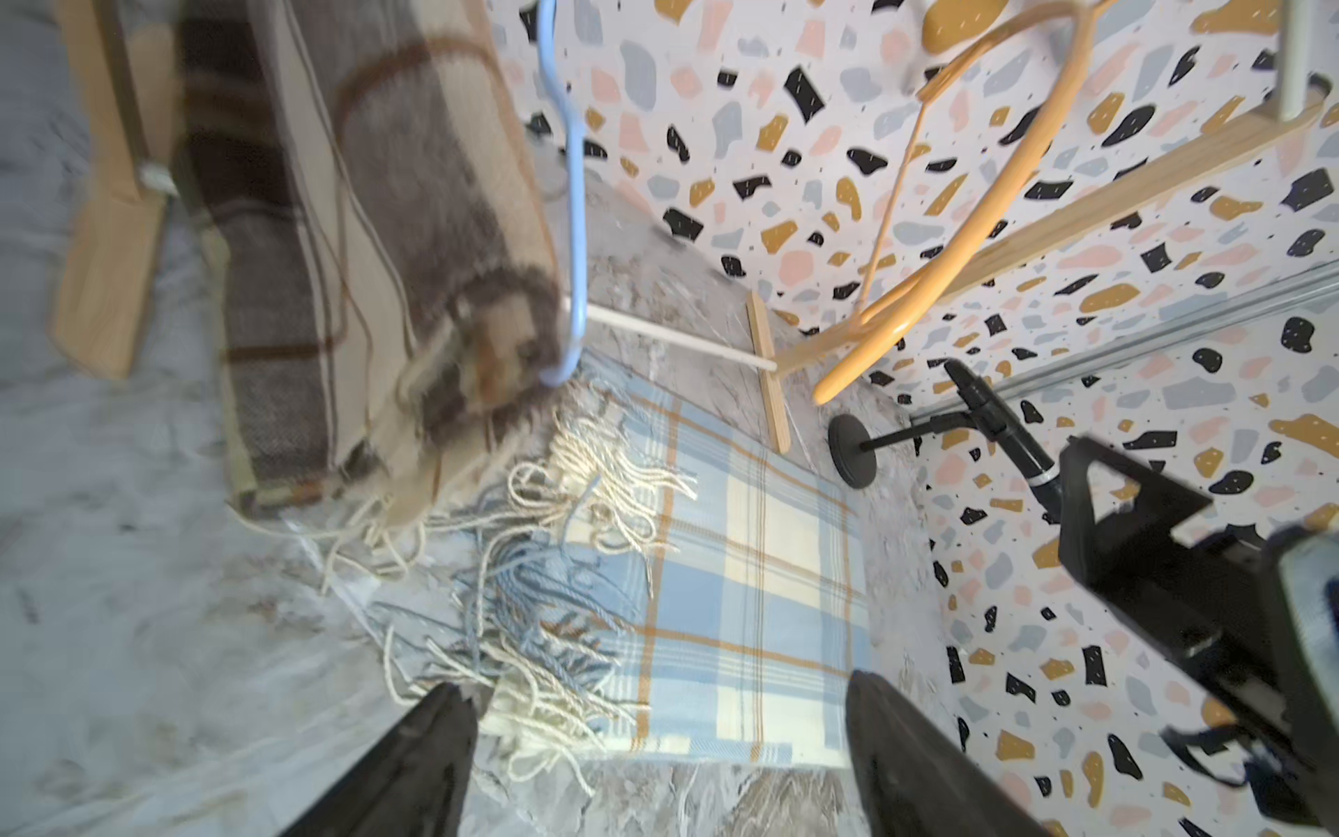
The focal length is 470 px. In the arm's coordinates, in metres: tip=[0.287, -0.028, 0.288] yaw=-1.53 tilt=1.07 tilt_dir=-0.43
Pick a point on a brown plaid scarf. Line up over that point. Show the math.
Brown plaid scarf: at (356, 178)
Going straight down, the gripper lands at: (381, 677)
Offset right in the picture ≈ -0.078 m
Offset up in the picture ≈ 0.135 m
Picture right, in the arm's axes = (cos(yaw), sin(yaw)) = (cos(-1.53), sin(-1.53)) = (0.041, -0.999)
Picture up, in the arm's axes = (-sin(yaw), cos(yaw)) = (0.999, 0.041)
Move = offset right * picture right + offset up * picture up = -0.078 * (0.041, -0.999) + 0.135 * (0.999, 0.041) = (0.132, 0.083) m
Target = tip + move = (0.287, -0.028) + (0.132, 0.083) = (0.419, 0.055) m
Distance to move = sqrt(0.132^2 + 0.083^2) = 0.156 m
Lined up already (within 0.02 m)? 0.156 >= 0.02, so no
